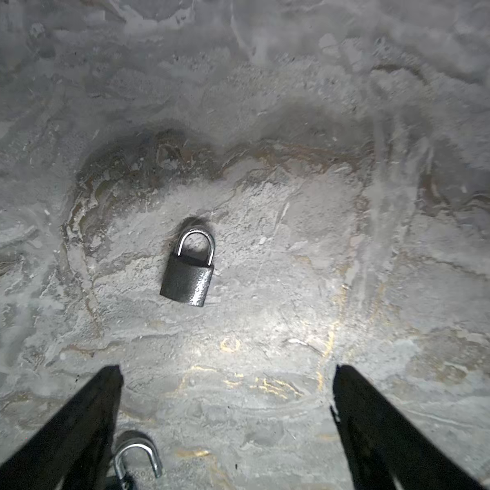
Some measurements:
You're trying to reach the small black padlock near 188,276. Move left or right?

Confirmed: left.

Determine the axial distance between the fingertips and the small black padlock near 188,276. I need it in centimetres.

About 9.3 cm along the axis.

